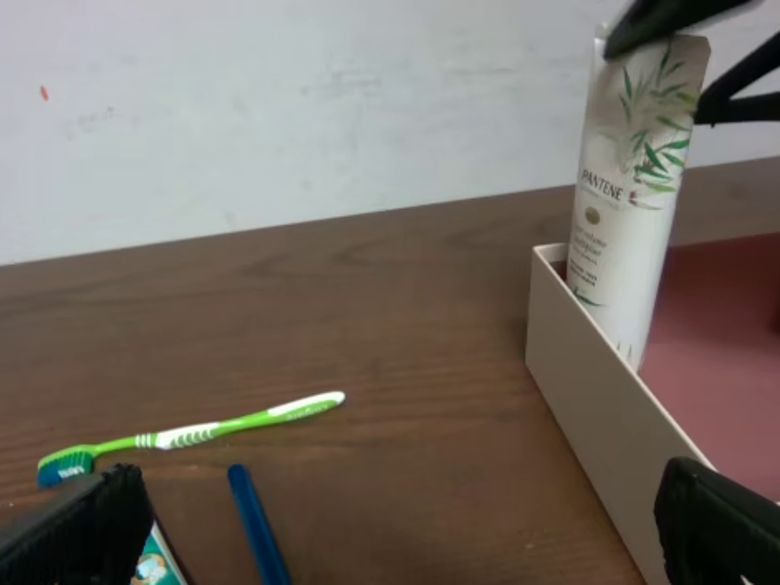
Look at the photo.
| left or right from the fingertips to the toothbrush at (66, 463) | left |
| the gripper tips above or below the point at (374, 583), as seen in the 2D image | above |
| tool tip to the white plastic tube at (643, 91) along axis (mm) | 177 |
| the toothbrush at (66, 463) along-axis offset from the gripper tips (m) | 0.168 |
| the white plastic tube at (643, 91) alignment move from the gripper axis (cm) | right 11.1; up 5.1 |
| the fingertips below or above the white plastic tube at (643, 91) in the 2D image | below |
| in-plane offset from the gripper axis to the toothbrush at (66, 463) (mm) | left 191; down 154 |
